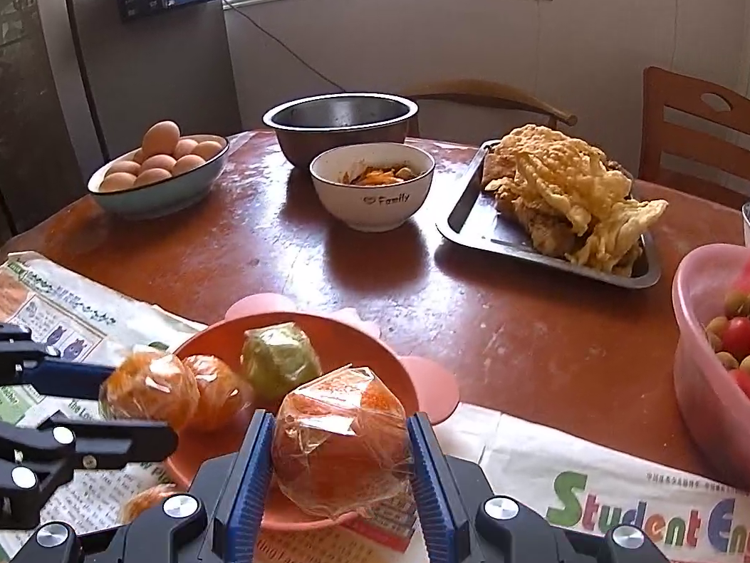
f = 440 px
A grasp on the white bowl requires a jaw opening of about ten centimetres.
